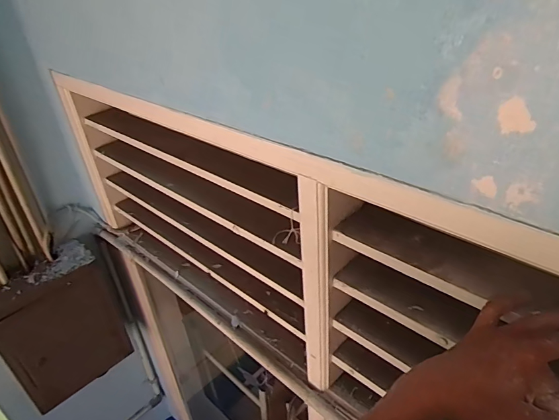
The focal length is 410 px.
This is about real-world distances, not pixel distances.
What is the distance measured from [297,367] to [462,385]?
46.6 centimetres

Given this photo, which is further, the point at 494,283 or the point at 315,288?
the point at 315,288

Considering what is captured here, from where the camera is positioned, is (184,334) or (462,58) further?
(184,334)

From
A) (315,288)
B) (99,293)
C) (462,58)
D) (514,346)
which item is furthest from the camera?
(99,293)

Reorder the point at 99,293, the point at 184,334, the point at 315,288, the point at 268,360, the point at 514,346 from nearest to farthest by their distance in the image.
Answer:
the point at 514,346
the point at 315,288
the point at 268,360
the point at 99,293
the point at 184,334

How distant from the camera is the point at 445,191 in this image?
1.219 feet

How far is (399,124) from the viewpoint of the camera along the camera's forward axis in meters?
0.37

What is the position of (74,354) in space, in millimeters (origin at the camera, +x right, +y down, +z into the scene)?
(-596, 419, 1168)

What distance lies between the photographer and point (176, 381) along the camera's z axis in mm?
1717

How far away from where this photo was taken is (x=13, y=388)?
1318mm

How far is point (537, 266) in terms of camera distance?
0.34 meters

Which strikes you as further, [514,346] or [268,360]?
[268,360]

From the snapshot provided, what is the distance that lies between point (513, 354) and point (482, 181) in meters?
0.15

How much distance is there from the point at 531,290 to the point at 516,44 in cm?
25.2

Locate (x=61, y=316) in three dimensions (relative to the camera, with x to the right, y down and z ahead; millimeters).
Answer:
(-599, 294, 1104)

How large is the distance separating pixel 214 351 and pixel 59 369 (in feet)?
2.61

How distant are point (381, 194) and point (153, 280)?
1131 mm

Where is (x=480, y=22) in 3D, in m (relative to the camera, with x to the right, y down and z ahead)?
(0.142, -0.132, 0.292)

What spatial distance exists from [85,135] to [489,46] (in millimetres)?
990

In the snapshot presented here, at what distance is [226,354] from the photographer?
1932 mm

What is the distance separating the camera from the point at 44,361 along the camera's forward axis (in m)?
1.10

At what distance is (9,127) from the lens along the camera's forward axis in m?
1.06

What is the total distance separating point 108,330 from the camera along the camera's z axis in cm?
122.8
